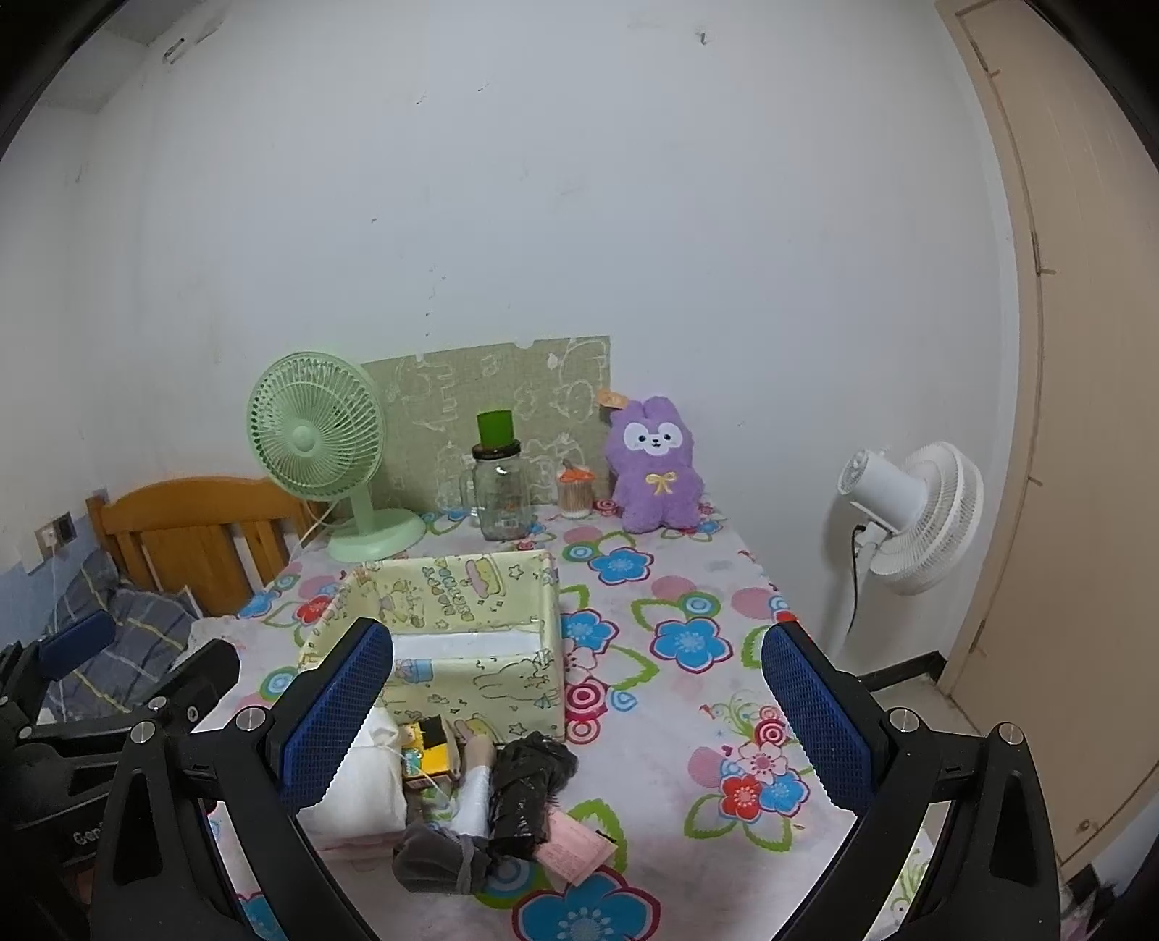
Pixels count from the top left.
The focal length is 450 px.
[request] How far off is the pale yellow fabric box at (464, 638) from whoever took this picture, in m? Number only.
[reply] 0.428
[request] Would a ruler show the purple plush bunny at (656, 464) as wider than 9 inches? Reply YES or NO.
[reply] NO
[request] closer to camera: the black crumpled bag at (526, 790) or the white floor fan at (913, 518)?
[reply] black crumpled bag
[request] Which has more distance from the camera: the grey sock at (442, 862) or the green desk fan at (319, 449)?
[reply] green desk fan
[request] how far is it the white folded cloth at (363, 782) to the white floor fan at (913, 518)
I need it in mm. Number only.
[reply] 829
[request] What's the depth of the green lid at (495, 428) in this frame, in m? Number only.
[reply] 0.619
